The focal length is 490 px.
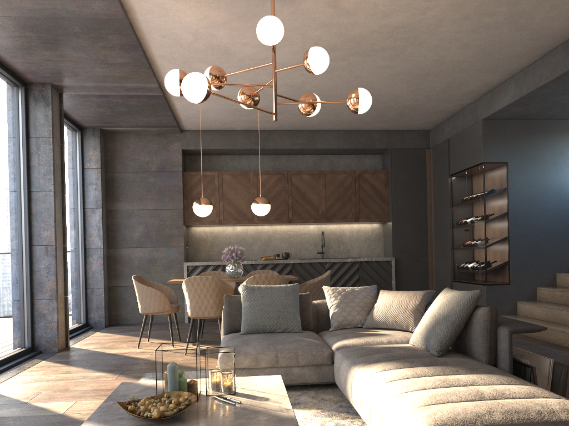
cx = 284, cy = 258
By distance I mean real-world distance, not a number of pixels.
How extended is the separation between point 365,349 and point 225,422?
1518 millimetres

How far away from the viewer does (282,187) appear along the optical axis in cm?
808

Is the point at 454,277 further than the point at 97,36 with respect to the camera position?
Yes

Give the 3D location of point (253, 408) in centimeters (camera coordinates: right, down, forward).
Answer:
(-14, 70, 228)

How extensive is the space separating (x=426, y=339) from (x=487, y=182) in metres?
4.01

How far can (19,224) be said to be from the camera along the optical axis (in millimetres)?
5261

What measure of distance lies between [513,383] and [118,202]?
6.64m

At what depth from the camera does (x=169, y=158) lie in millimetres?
7776

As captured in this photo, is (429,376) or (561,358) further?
(561,358)

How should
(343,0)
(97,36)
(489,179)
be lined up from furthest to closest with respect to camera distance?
(489,179), (97,36), (343,0)

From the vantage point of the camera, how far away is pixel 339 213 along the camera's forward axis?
26.8 feet

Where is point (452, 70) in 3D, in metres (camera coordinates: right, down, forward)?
(1.88, -2.10, 5.48)

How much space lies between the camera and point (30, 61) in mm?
4844

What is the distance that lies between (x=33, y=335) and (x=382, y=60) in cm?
482

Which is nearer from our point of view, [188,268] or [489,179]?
[489,179]

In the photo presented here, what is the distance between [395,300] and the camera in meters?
4.18

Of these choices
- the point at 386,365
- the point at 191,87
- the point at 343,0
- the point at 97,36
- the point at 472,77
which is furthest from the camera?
the point at 472,77

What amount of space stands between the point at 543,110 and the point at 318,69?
13.0 feet

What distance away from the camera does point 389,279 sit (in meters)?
8.02

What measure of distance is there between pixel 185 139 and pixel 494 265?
4.96 metres

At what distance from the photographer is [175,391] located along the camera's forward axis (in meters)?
2.38

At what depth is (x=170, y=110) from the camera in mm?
6619

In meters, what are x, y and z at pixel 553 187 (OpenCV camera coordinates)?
(3.59, -0.94, 6.55)
